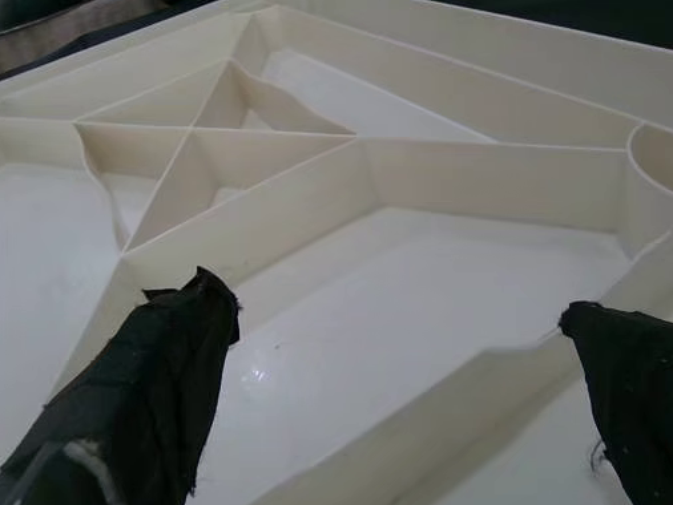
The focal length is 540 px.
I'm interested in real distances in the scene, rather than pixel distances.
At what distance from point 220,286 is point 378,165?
0.444ft

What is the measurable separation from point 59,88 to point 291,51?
0.559 ft

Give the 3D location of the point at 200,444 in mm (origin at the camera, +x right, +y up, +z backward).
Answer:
(-20, -29, -84)

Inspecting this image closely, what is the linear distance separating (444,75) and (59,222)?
0.677 ft

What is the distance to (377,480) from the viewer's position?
0.131 m

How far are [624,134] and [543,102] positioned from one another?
0.042 metres

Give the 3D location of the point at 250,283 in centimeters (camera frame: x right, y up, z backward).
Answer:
(-3.2, -1.2, -21.2)

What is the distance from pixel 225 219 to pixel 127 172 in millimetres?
117

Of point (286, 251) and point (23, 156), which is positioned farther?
point (23, 156)

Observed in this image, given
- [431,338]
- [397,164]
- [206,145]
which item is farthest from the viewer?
[206,145]

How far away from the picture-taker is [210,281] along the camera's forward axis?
0.099m

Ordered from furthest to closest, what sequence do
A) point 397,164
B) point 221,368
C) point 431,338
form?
1. point 397,164
2. point 431,338
3. point 221,368

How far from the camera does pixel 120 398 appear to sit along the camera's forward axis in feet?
0.213

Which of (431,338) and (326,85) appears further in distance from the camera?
(326,85)

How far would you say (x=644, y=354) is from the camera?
7.5 cm

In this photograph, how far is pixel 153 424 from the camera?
0.070 m

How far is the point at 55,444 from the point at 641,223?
16.5cm

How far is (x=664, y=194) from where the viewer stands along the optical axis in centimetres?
15.3

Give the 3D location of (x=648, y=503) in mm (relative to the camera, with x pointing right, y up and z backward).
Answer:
(44, -35, -74)

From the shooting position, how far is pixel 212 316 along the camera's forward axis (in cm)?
9.4

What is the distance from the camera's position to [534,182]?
192 millimetres

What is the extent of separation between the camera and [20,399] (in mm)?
188

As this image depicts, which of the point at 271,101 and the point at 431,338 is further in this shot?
the point at 271,101
